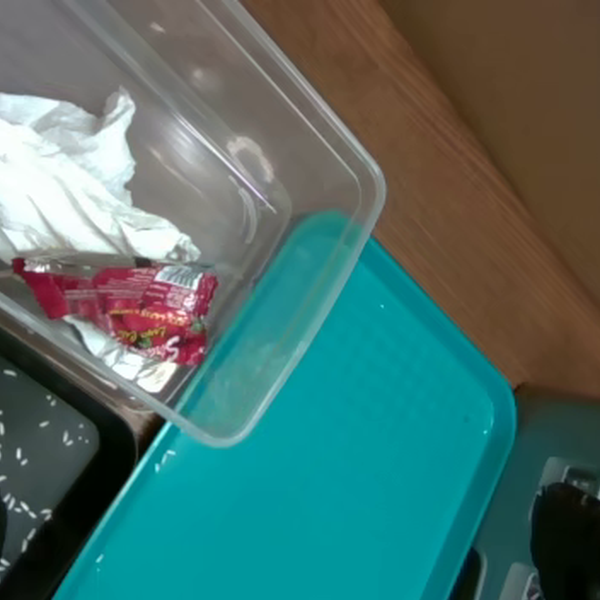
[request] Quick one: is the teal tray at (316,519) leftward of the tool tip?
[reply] no
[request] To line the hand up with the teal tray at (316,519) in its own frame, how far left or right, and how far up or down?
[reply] right: 0.03 metres / down: 0.25 metres
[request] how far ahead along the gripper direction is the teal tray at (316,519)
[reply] 0.23 metres
